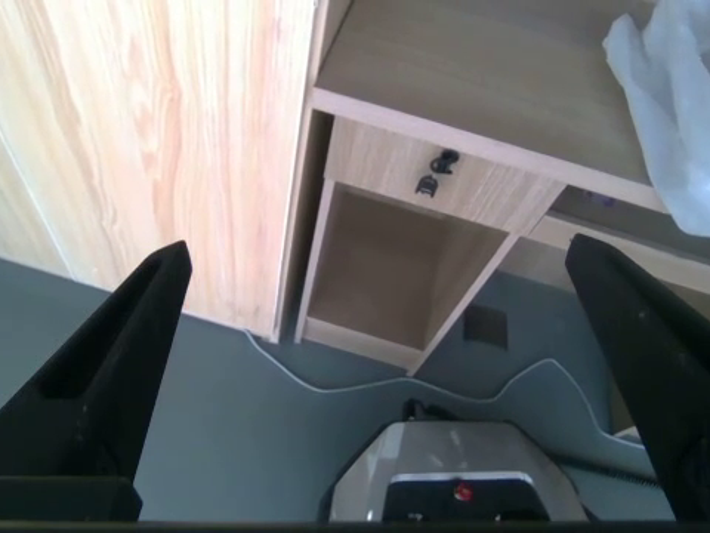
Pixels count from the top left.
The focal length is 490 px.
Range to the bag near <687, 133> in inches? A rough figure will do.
21
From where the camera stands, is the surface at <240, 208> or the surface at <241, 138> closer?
surface at <241, 138>
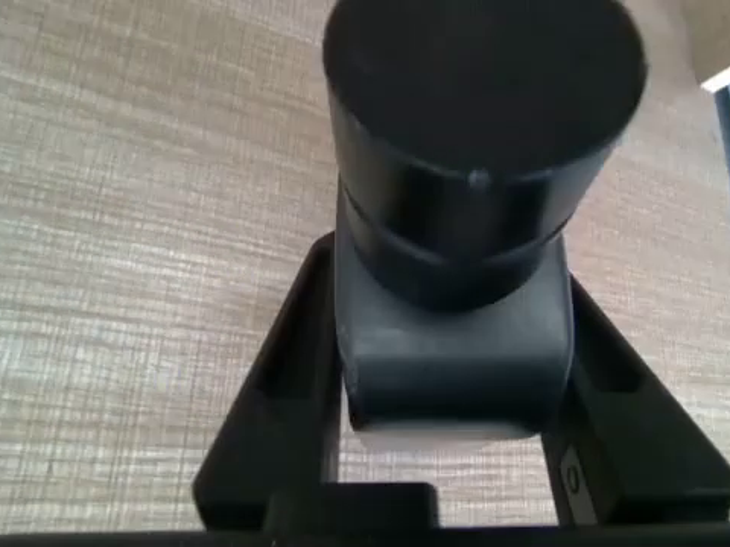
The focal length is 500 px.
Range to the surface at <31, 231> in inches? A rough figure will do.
5
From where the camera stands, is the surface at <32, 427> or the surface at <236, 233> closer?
surface at <32, 427>
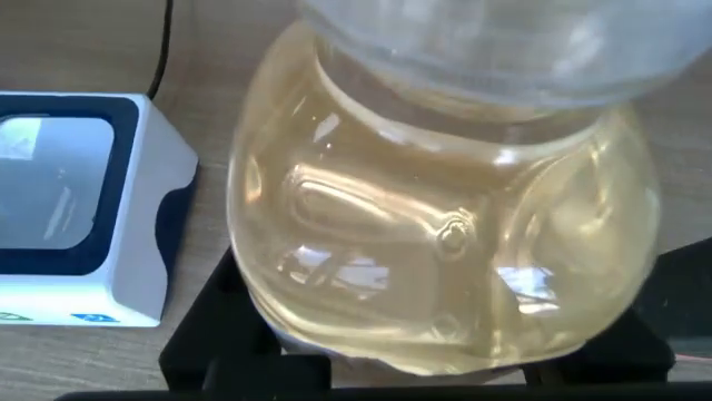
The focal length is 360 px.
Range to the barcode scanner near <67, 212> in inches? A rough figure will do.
7
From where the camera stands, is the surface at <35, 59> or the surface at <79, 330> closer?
surface at <79, 330>
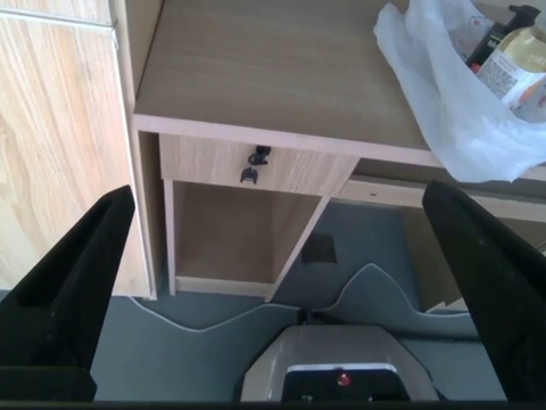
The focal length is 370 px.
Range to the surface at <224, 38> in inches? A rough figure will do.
23
